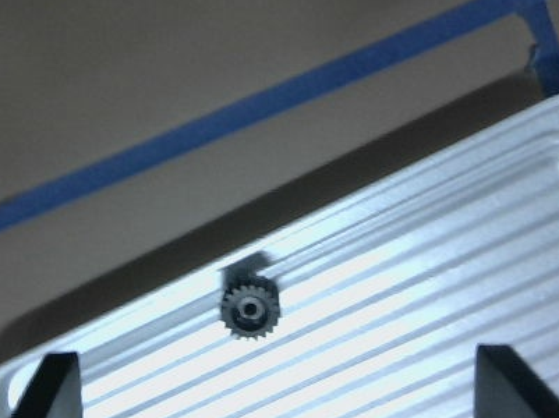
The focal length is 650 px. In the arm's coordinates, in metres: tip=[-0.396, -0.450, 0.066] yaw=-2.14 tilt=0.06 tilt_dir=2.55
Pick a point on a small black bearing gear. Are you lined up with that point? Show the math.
Small black bearing gear: at (248, 308)
Going straight down, the gripper lands at: (259, 259)
Error right in the picture: about -0.005 m
Error up in the picture: about -0.015 m
Picture right, in the arm's axes = (cos(yaw), sin(yaw)) = (cos(-2.14), sin(-2.14)) = (-0.539, -0.842)
Picture up, in the arm's axes = (-sin(yaw), cos(yaw)) = (0.842, -0.539)
Move = error right * picture right + error up * picture up = -0.005 * (-0.539, -0.842) + (-0.015) * (0.842, -0.539) = (-0.010, 0.012) m
Goal = tip + move = (-0.396, -0.450) + (-0.010, 0.012) = (-0.406, -0.438) m
Distance to move = sqrt((-0.010)^2 + 0.012^2) = 0.016 m
Lined up (within 0.02 m)? 0.016 < 0.02, so yes
